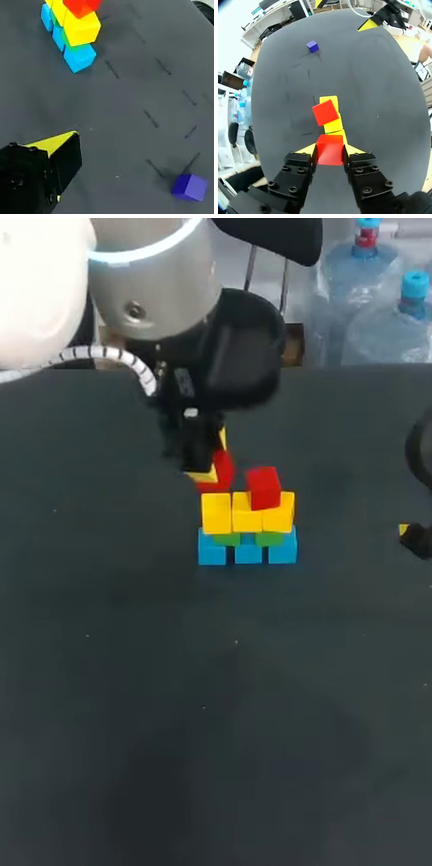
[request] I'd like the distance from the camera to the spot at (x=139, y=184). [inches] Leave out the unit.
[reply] 10.4
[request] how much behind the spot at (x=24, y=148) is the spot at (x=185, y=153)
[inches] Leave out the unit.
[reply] 8.3
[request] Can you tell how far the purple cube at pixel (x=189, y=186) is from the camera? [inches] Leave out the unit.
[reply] 9.8
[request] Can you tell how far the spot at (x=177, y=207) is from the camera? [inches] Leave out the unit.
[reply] 10.4
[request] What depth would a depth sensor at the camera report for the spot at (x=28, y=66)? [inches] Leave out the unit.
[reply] 10.8
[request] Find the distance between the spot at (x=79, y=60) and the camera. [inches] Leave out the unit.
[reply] 10.7
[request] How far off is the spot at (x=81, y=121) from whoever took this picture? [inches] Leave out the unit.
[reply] 10.8
